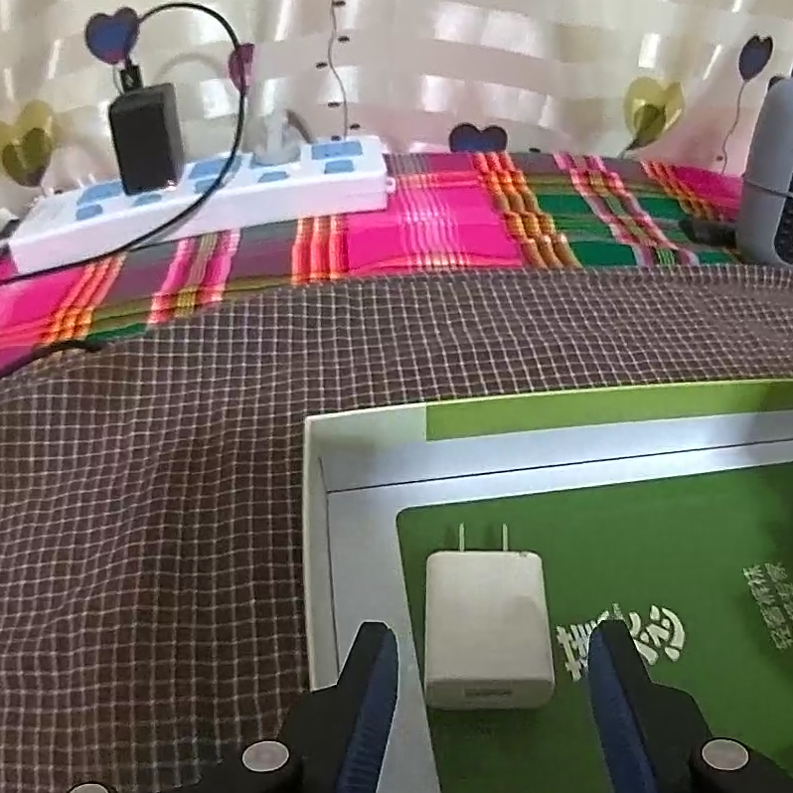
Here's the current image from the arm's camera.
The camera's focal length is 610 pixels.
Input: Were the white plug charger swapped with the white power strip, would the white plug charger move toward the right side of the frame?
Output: no
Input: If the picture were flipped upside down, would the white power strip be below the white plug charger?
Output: yes
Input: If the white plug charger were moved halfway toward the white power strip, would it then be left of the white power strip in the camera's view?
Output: no
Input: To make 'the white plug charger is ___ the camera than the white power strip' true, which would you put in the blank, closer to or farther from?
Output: closer to
